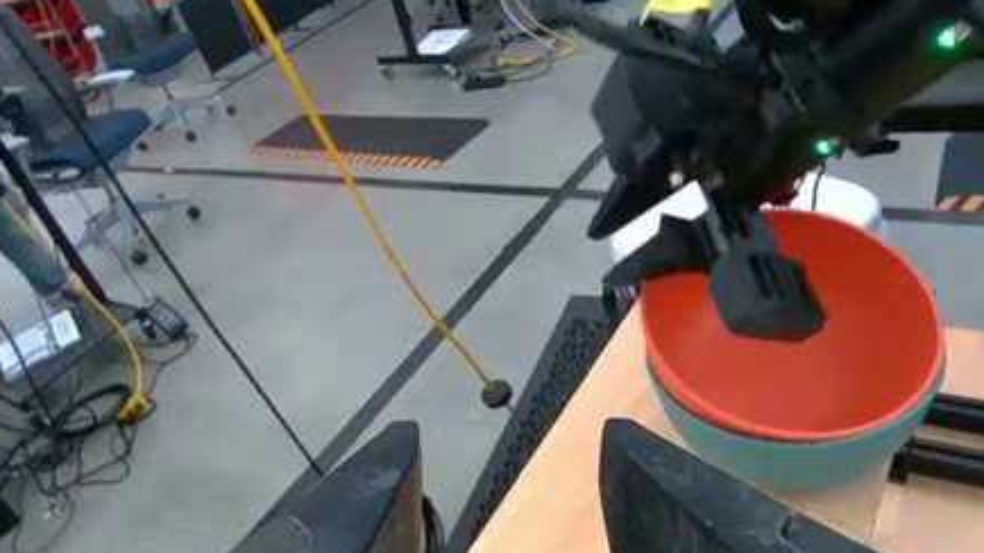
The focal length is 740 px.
**The green bowl located at (781, 465): lateral and vertical shift needed to align the TCP?
A. left: 154 millimeters, up: 131 millimeters
B. left: 154 millimeters, down: 131 millimeters
C. right: 154 millimeters, down: 131 millimeters
D. right: 154 millimeters, up: 131 millimeters**
C

**What forward advance puts the fingertips level with the green bowl located at (781, 465)?
A. 88 millimeters
B. 141 millimeters
C. 55 millimeters
D. 227 millimeters**
D

**Relative to my fingertips, how far to the side is the orange bowl located at (817, 388)?
A. left: 196 millimeters
B. right: 196 millimeters**
B

